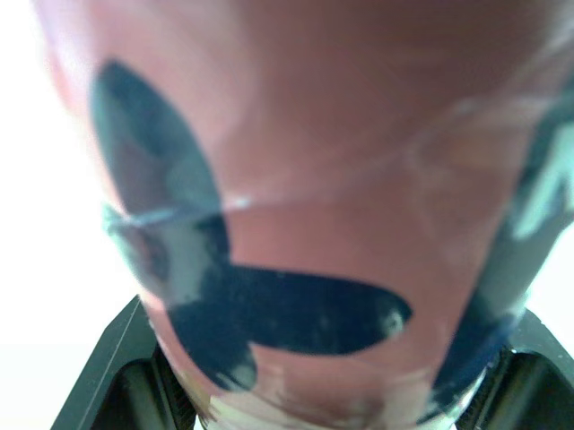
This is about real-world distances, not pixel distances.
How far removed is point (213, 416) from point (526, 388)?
5.6 cm

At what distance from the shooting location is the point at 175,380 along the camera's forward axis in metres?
0.064

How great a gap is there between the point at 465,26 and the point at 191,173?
0.034 meters

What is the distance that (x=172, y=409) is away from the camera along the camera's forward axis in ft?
0.221

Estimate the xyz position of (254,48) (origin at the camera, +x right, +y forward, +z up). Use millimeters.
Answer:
(-4, 37, 17)

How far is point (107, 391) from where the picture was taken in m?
0.057

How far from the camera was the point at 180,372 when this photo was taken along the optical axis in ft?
0.201

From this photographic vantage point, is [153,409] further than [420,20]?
Yes

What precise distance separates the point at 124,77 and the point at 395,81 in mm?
32

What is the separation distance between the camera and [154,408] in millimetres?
65

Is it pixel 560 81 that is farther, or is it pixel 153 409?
pixel 153 409

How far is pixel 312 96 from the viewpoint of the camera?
0.126 feet

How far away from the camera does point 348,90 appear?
38mm

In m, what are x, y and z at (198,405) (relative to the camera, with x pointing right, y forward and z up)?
(-0.017, 0.065, -0.036)

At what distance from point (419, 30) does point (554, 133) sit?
2.4 centimetres

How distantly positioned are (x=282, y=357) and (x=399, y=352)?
0.018 meters

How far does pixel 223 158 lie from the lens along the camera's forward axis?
4.2 centimetres

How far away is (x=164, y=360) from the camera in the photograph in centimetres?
6.2

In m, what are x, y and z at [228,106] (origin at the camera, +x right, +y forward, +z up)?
(-0.007, 0.040, 0.012)
